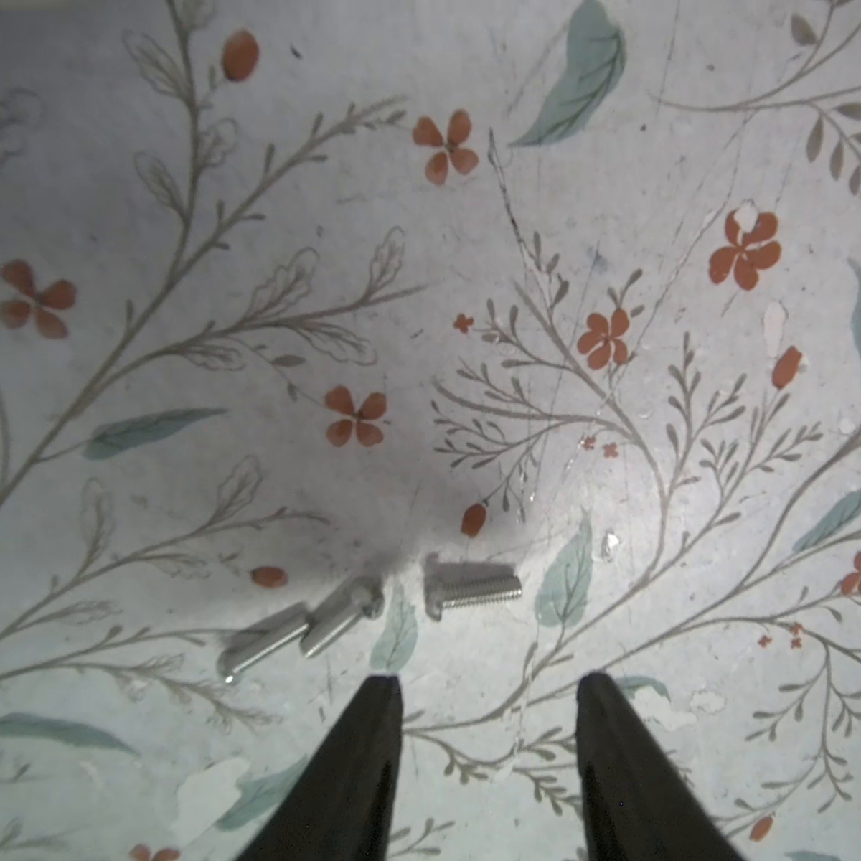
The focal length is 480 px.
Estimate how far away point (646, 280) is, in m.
0.11
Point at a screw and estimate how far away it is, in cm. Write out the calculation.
Pixel: (489, 590)
Edges: (425, 603), (516, 577)
Size in the image = √((516 - 425)² + (603 - 577)²) = 95 px
Physical size ≈ 2.3 cm
Depth = focal length × physical size / size in the image = 480 × 2.3 / 95 = 11.6 cm
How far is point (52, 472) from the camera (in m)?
0.10
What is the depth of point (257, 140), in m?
0.09
